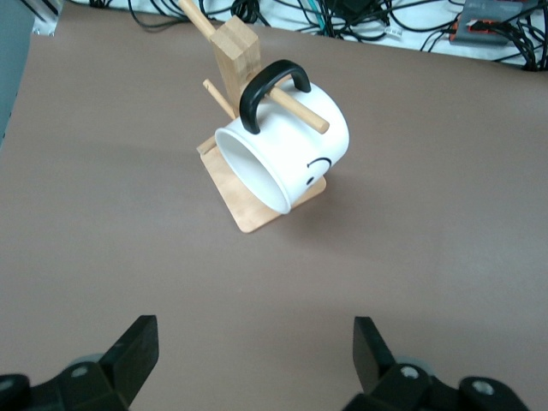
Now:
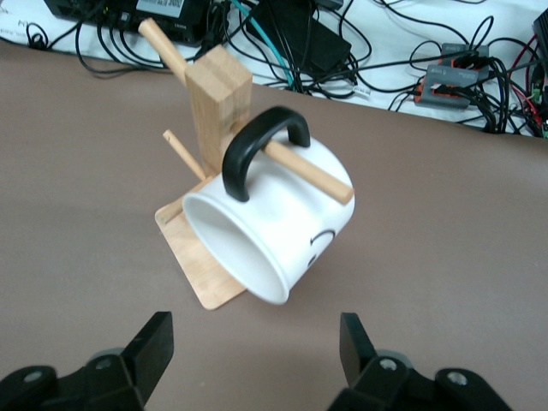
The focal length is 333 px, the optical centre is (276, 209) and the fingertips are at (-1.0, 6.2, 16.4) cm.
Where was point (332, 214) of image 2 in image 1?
[326, 145]
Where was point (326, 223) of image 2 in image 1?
[322, 153]
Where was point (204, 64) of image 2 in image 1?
[223, 31]
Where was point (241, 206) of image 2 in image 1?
[254, 137]
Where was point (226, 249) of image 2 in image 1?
[251, 176]
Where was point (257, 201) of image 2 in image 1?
[266, 134]
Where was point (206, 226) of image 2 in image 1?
[234, 156]
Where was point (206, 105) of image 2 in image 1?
[226, 62]
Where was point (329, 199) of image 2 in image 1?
[314, 130]
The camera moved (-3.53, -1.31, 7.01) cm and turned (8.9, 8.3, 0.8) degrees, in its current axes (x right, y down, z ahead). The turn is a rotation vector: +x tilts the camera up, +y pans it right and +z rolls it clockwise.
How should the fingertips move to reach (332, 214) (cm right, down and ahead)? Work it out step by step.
In image 1: (326, 145)
Lens distortion: small
Without the rotation = (326, 145) rotated by (-8.9, -8.3, -0.8) degrees = (276, 198)
Shift in x = 276 − 332 = -56 px
Pixels from centre = 276 − 276 = 0 px
Depth = (focal length × move right − pixels from centre × move ahead) ÷ shift = (333 × (-3.53) − 0 × 7.01) ÷ (-56) = (-1175.49 − 0) ÷ (-56) = -1175.49 ÷ (-56) = 21.0 cm
Right of the camera = (x − centre x) × depth ÷ focal length = (332 − 276) × 21.0 ÷ 333 = 3.5 cm
Down from the camera = (y − centre y) × depth ÷ focal length = (214 − 209) × 21.0 ÷ 333 = 0.3 cm
Offset = (right, down, depth) − fingertips = (3.5, 0.3, 21.0) − (-1.0, 6.2, 16.4) = (4.5, -5.9, 4.6) cm
If I closed now, would that point be between the fingertips? no
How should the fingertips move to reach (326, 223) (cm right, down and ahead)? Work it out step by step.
In image 1: (322, 153)
Lens distortion: small
Without the rotation = (322, 153) rotated by (-8.9, -8.3, -0.8) degrees = (273, 205)
Shift in x = 273 − 326 = -53 px
Pixels from centre = 273 − 276 = -3 px
Depth = (focal length × move right − pixels from centre × move ahead) ÷ shift = (333 × (-3.53) − (-3) × 7.01) ÷ (-53) = (-1175.49 − (-21.03)) ÷ (-53) = -1154.46 ÷ (-53) = 21.8 cm
Right of the camera = (x − centre x) × depth ÷ focal length = (326 − 276) × 21.8 ÷ 333 = 3.3 cm
Down from the camera = (y − centre y) × depth ÷ focal length = (223 − 209) × 21.8 ÷ 333 = 0.9 cm
Offset = (right, down, depth) − fingertips = (3.3, 0.9, 21.8) − (-1.0, 6.2, 16.4) = (4.3, -5.3, 5.4) cm
If I closed now, would that point be between the fingertips? no
